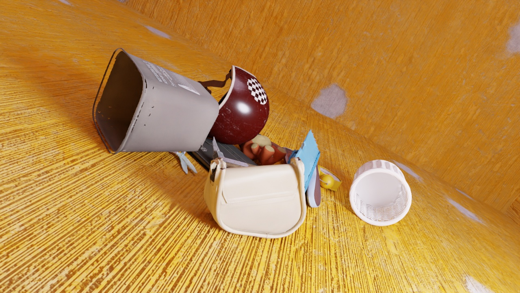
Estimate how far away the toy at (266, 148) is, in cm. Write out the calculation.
Edge pixels: (240, 145), (286, 153)
True span ≈ 14.8 cm
Span in the image = √((286 - 240)² + (153 - 145)²) = 47 px
Focal length ≈ 370 px
Distance = focal length · true span / span in the image = 370 · 14.8 / 47 = 116.5 cm
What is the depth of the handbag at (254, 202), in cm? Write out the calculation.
Edge pixels: (204, 198), (305, 198)
True span ≈ 21.6 cm
Span in the image = 305 - 204 = 101 px
Distance = focal length · true span / span in the image = 370 · 21.6 / 101 = 79.1 cm
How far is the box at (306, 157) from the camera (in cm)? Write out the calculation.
Edge pixels: (310, 130), (305, 191)
True span ≈ 18.5 cm
Span in the image = √((310 - 305)² + (191 - 130)²) = 61 px
Distance = focal length · true span / span in the image = 370 · 18.5 / 61 = 112.2 cm
